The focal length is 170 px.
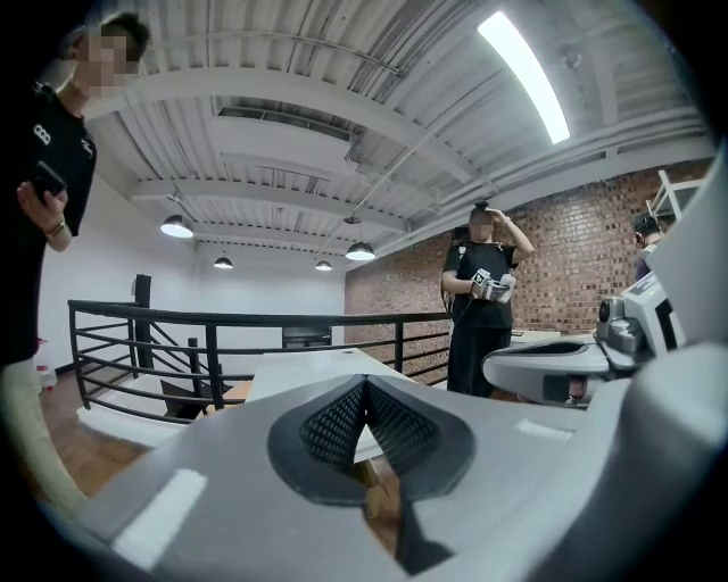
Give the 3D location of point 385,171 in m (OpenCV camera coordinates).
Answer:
(0.306, -1.684, 2.130)

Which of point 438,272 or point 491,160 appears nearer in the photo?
point 491,160

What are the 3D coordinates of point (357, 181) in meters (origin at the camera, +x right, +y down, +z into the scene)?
(-0.092, -1.801, 2.557)

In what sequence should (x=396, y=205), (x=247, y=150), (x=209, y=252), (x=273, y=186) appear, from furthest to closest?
(x=209, y=252) > (x=396, y=205) > (x=273, y=186) > (x=247, y=150)

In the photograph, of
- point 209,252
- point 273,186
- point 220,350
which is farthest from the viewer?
point 209,252

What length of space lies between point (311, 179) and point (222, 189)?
154.8cm

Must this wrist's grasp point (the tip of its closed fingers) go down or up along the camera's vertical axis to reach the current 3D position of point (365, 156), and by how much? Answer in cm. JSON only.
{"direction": "up", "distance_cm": 187.4}

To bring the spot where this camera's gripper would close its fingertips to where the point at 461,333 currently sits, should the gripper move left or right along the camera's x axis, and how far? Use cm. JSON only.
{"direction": "right", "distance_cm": 70.1}

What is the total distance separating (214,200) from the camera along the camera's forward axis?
2722 millimetres

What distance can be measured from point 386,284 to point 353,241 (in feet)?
6.275

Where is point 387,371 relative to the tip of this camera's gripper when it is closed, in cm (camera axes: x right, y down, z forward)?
(10.1, 31.5, 62.1)

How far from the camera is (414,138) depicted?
1.400 metres

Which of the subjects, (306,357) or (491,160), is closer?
(306,357)

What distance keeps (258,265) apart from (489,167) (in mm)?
6936

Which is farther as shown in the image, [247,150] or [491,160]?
[491,160]

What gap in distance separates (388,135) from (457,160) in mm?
1032

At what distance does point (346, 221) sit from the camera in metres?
2.788

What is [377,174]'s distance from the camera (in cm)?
206.3

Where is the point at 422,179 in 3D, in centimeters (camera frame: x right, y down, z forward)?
(94.0, -176.8, 237.0)

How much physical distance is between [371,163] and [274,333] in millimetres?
5966

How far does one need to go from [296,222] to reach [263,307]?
346.4 centimetres

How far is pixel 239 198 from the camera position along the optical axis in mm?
2311

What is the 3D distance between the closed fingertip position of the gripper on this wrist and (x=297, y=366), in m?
0.802

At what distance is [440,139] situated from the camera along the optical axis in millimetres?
1600

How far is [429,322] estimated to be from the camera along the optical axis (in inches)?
124.91

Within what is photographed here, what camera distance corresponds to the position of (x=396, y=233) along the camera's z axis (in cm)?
416.7

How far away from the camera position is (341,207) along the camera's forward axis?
309.5cm
